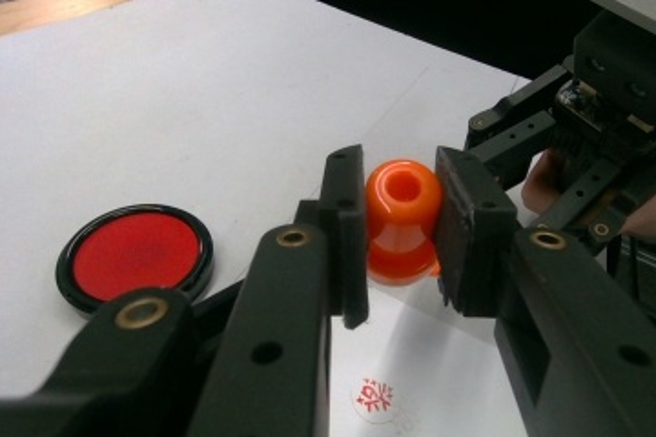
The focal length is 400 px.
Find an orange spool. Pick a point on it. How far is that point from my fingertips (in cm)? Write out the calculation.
Where the fingertips would meet: pixel (389, 201), depth ≈ 10.8 cm
Orange spool: pixel (401, 184), depth ≈ 9.7 cm
Ahead = object depth - fingertip depth = 9.7 - 10.8 = -1.1 cm
Right of the fingertips ≈ 0.3 cm
Down from the fingertips ≈ -0.4 cm
Distance = √(ahead² + right² + down²) = √((-1.1)² + 0.3² + (-0.4)²) = 1.2 cm
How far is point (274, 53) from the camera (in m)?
0.38
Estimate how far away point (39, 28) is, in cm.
33.3
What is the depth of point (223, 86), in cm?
32.8
